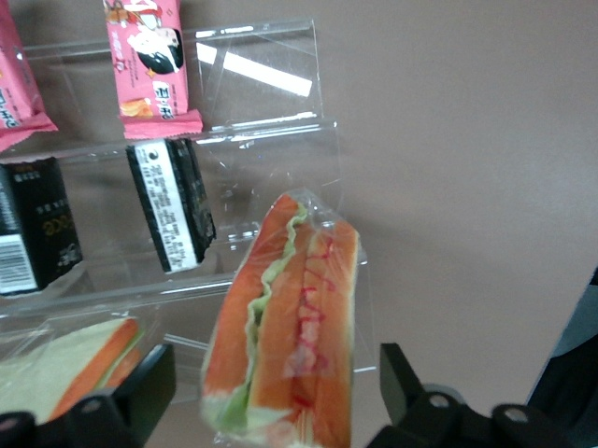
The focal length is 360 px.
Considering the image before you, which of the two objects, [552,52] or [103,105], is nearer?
[103,105]

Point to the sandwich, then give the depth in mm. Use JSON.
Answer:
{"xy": [289, 327], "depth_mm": 125}

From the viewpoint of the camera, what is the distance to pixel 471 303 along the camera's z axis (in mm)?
394

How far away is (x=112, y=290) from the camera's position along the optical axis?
1.140 feet

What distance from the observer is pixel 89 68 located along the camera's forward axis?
305mm

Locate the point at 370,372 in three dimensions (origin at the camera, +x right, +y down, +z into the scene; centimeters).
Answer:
(7.5, 16.6, 40.1)

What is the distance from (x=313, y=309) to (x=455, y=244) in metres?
0.29

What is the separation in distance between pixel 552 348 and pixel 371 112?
0.35 meters

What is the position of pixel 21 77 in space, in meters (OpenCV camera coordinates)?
(-0.197, -0.103, 0.251)

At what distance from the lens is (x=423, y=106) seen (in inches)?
13.39

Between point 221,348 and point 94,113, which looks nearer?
point 221,348

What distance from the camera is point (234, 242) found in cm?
35.2

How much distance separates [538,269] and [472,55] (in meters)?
0.24

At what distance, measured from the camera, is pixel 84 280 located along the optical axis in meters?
0.34

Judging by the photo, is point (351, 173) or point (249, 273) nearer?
point (249, 273)

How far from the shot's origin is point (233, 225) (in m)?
0.35

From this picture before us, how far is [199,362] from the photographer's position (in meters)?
0.38

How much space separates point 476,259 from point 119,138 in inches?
14.68
